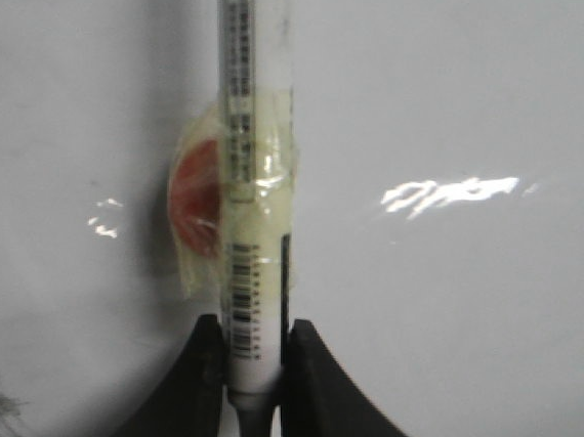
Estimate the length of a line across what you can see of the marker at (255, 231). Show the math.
True size ≈ 1.4 cm
Edge pixels: (219, 231), (289, 231)
Size in the image = 289 - 219 = 70 px
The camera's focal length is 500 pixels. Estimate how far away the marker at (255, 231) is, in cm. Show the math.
Depth = focal length · true size / size in the image = 500 · 1.4 / 70 = 10.0 cm
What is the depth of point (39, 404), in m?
0.127
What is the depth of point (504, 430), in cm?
18.5
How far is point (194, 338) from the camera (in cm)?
10.0
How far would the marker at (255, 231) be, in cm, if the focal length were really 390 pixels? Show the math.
Depth = focal length · true size / size in the image = 390 · 1.4 / 70 = 7.8 cm
